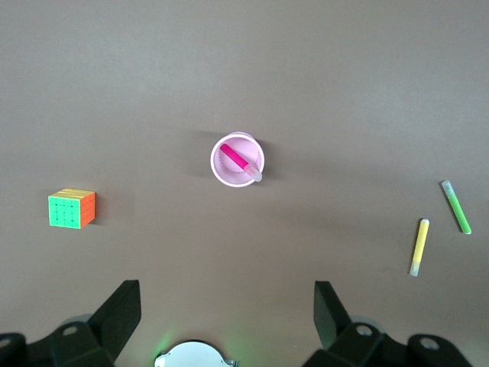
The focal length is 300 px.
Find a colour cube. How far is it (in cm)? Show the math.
Pixel: (72, 206)
Edge pixels: (71, 188), (71, 228)
Size in pixels = 228 - 188 = 40 px
Physical size ~ 8.1 cm
Distance from the camera = focal length * physical size / size in pixels = 300 * 8.1 / 40 = 60.8 cm
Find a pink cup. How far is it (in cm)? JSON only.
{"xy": [228, 172], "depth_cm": 57.2}
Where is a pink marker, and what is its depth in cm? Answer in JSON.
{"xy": [226, 149], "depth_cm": 55.1}
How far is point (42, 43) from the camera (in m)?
0.538
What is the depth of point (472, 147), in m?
0.590
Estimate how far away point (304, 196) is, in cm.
61.4
